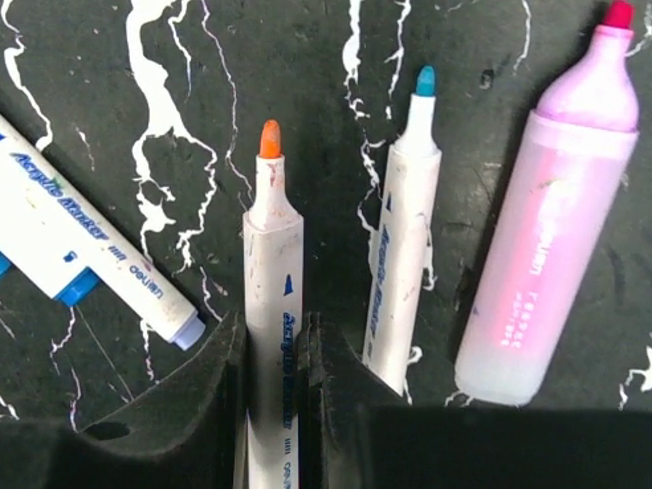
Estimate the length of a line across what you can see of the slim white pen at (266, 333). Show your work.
Physical size ~ 1.2 cm
Edge pixels: (248, 333), (298, 333)
Size in pixels = 298 - 248 = 50 px
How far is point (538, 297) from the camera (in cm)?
14.4
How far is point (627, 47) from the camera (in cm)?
12.0
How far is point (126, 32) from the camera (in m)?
0.14
